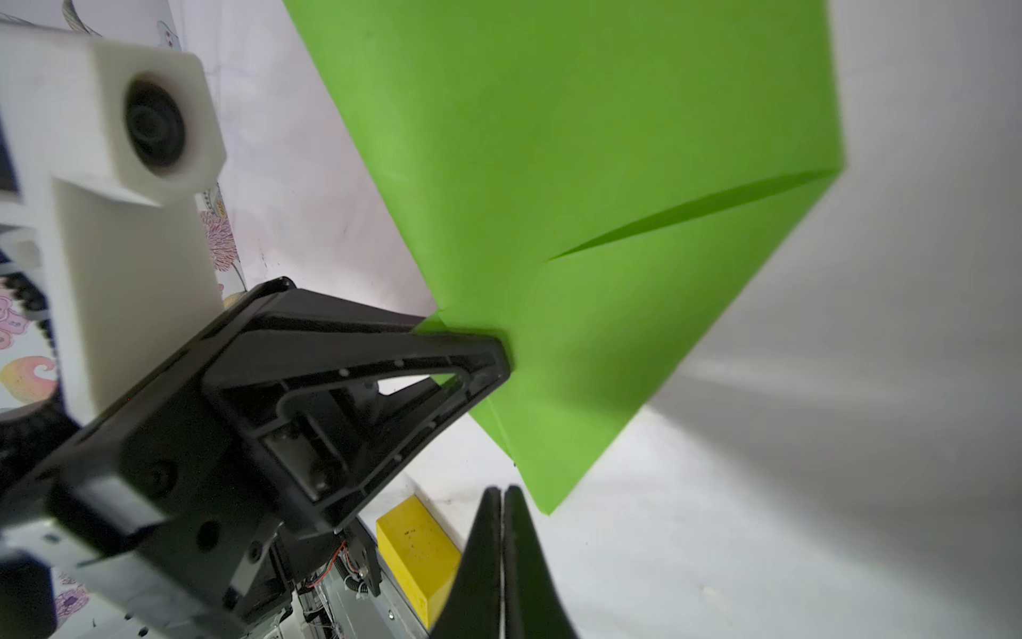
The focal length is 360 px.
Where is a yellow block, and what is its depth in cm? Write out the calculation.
Pixel: (420, 553)
Opposite edges: (396, 578), (450, 541)
Size in the image = sqrt((450 - 396)^2 + (578 - 541)^2) = 65 px
Actual size ≈ 3.8 cm
Depth = focal length * actual size / size in the image = 360 * 3.8 / 65 = 21.0 cm
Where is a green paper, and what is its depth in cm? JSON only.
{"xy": [601, 152], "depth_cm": 7.6}
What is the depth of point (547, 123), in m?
0.08
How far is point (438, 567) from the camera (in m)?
0.21
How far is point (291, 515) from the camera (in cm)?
11.4
